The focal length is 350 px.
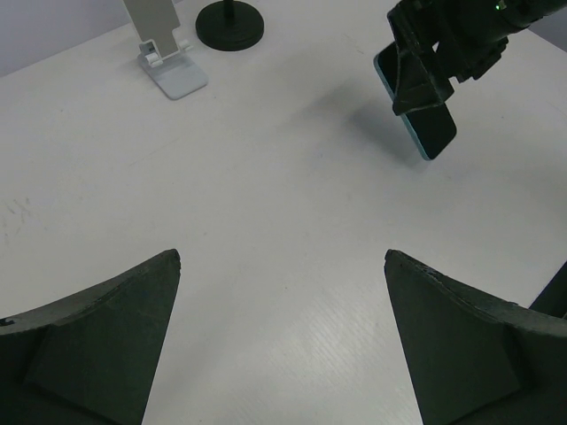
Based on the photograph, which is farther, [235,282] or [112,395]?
[235,282]

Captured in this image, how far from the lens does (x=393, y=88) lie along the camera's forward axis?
0.397 metres

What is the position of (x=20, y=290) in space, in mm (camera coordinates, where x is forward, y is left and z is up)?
(366, 282, -77)

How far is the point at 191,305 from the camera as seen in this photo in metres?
0.369

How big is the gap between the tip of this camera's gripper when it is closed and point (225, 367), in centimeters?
24.0

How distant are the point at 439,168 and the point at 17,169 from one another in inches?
21.56

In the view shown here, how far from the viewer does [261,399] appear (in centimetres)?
33.1

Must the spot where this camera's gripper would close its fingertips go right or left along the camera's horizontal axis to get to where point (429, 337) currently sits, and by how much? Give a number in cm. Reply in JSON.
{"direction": "right", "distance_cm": 4.5}

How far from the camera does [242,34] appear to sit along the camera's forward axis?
1.802 ft

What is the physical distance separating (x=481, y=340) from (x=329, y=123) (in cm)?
44.7

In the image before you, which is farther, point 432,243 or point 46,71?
point 46,71

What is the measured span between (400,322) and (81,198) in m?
0.416

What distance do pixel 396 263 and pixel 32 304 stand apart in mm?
390

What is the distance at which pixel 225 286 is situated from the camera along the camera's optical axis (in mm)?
379

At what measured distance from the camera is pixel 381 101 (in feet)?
1.697

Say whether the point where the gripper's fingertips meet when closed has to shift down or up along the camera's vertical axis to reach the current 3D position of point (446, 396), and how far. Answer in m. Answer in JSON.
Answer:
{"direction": "down", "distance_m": 0.031}

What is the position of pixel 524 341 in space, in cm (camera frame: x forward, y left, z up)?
(6.2, -4.3, -2.2)

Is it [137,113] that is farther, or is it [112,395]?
[137,113]

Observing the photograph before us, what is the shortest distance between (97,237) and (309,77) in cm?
37.3

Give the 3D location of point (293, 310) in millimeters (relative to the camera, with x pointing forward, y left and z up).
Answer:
(372, -8, -99)

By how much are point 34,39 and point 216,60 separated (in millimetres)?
260

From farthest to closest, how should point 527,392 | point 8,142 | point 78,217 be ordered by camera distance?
point 8,142 → point 78,217 → point 527,392

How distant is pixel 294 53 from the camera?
1.823 ft

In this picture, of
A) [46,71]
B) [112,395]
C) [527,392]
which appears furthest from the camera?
[46,71]

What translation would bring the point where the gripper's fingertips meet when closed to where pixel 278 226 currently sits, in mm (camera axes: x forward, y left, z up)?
(266, 7, 7)

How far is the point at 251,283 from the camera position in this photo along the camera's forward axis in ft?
1.255

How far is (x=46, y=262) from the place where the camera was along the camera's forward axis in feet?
1.251
